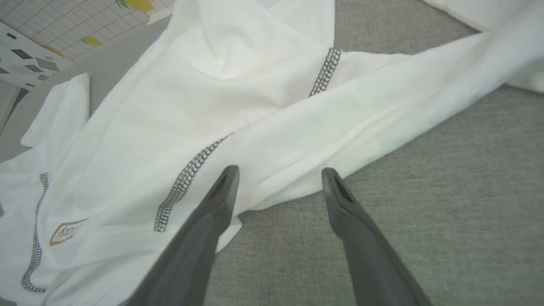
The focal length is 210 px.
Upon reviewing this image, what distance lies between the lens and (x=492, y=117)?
10.2 cm

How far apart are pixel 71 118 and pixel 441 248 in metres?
0.367

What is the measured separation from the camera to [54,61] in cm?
99.9

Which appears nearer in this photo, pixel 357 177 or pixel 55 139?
pixel 357 177

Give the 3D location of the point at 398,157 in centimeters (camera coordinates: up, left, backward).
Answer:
(-0.3, -6.9, -11.2)

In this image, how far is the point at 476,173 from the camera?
3.82 inches

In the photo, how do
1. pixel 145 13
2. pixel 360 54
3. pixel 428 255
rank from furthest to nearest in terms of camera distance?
pixel 145 13
pixel 360 54
pixel 428 255

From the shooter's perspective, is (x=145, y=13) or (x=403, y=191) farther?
(x=145, y=13)

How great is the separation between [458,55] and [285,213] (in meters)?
0.131

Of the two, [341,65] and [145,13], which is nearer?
[341,65]

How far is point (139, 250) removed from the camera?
14.5cm

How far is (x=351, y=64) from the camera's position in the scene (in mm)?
137

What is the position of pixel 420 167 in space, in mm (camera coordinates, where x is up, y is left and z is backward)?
(-8, -78, -107)

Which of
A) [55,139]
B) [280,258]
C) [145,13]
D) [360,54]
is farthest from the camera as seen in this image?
[145,13]

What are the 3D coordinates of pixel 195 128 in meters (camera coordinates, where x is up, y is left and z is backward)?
(0.017, 0.054, -0.151)

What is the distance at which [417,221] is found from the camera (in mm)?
99

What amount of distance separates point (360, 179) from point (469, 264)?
5.8 cm

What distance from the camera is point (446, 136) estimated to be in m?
0.107

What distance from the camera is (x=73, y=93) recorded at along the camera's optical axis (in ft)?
0.880

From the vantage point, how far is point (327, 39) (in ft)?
0.505

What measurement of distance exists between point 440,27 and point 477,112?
6.4 cm

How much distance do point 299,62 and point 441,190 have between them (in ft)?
0.360
